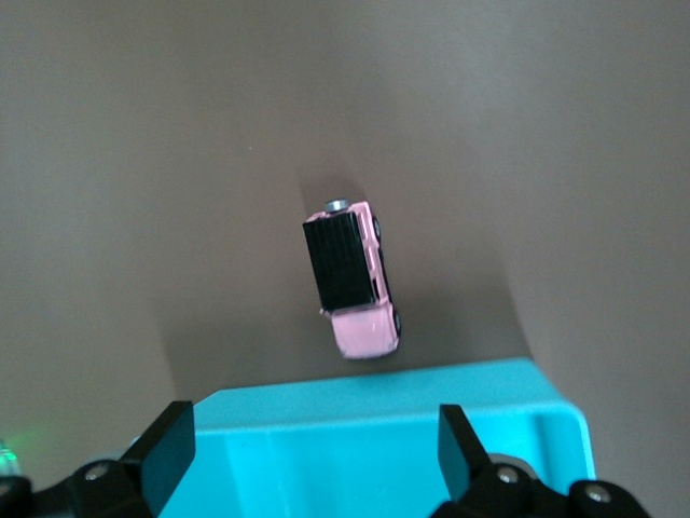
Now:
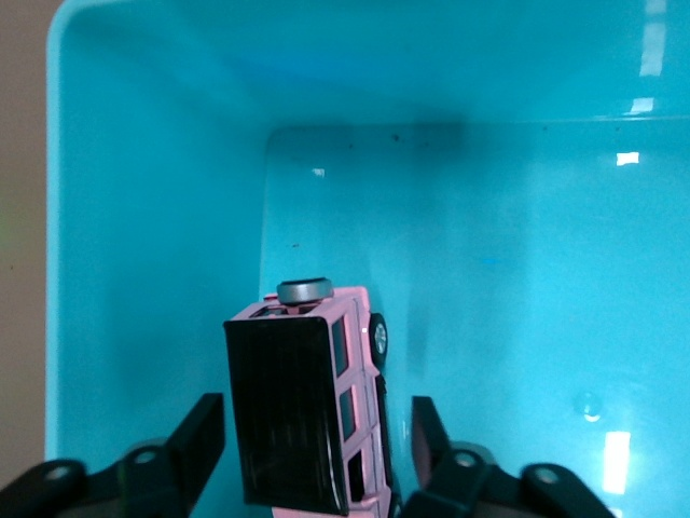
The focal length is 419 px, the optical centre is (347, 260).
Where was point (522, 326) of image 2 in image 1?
[354, 464]
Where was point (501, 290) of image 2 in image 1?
[342, 451]
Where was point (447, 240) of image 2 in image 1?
[314, 433]
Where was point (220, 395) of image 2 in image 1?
on the gripper
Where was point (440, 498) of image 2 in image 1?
on the gripper
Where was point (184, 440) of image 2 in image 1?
on the gripper
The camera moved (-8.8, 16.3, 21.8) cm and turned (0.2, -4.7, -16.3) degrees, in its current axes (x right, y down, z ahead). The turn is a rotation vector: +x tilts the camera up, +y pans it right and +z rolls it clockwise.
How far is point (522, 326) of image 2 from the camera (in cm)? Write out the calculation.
In image 1: (354, 464)
Lens distortion: small
With the camera's turn undone = (354, 464) rotated by (-0.2, 4.7, 16.3) degrees = (330, 464)
Parallax in x = 330 - 522 = -192 px
Pixels from centre = 330 - 347 = -17 px
Depth = (focal length * move right - pixels from centre * move ahead) / parallax = (419 * (-8.8) - (-17) * 21.8) / (-192) = (-3687.2 - (-370.6)) / (-192) = -3316.6 / (-192) = 17.3 cm
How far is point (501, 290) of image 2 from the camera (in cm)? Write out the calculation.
In image 1: (342, 451)
Lens distortion: small
With the camera's turn undone = (342, 451) rotated by (-0.2, 4.7, 16.3) degrees = (322, 448)
Parallax in x = 322 - 501 = -179 px
Pixels from centre = 322 - 347 = -25 px
Depth = (focal length * move right - pixels from centre * move ahead) / parallax = (419 * (-8.8) - (-25) * 21.8) / (-179) = (-3687.2 - (-545)) / (-179) = -3142.2 / (-179) = 17.6 cm
